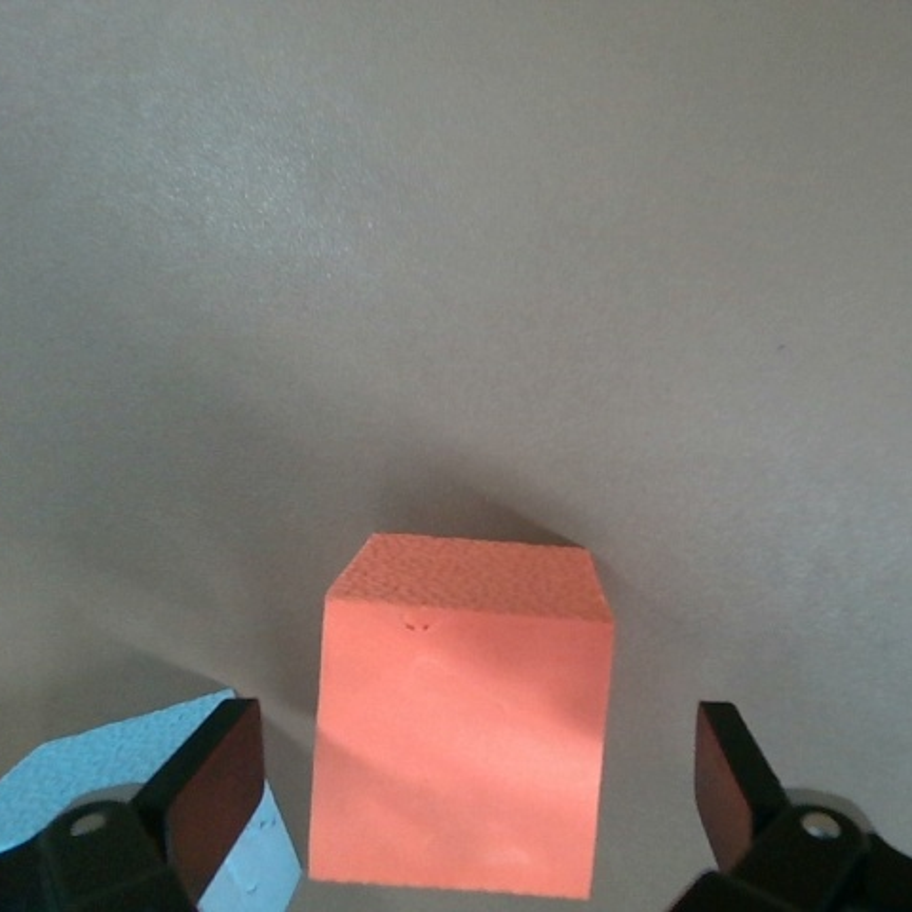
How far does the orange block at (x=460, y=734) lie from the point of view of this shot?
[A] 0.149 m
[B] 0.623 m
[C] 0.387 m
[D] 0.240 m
[A]

